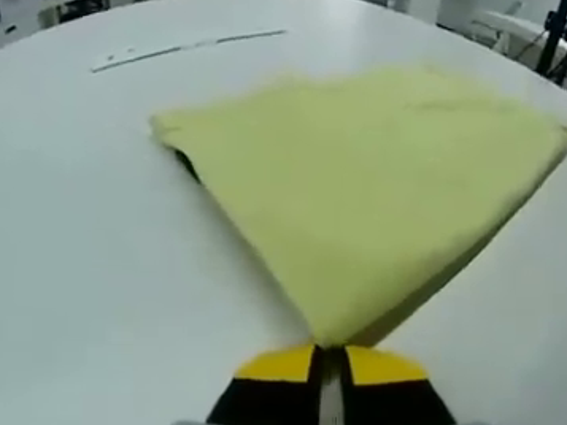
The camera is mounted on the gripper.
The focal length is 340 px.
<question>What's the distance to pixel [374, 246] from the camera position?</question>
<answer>0.159 m or so.</answer>
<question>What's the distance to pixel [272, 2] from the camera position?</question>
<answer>0.674 m or so.</answer>
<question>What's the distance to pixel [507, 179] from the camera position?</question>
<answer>0.209 m or so.</answer>
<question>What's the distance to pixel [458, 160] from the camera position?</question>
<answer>0.218 m or so.</answer>
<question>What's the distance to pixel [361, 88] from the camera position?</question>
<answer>0.298 m or so.</answer>
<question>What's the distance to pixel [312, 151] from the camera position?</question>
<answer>0.215 m or so.</answer>
